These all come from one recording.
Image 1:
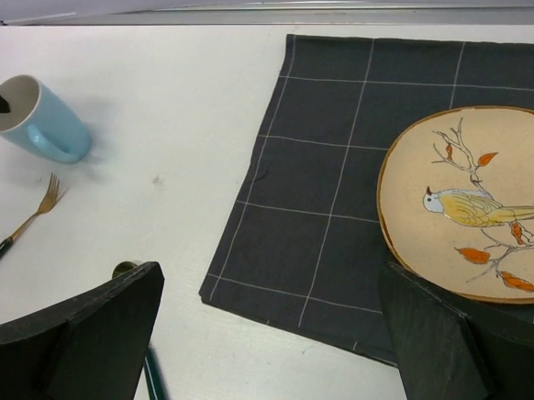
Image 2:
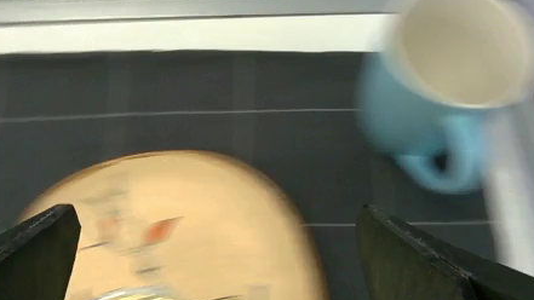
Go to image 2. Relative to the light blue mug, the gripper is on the left.
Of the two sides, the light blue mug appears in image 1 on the left.
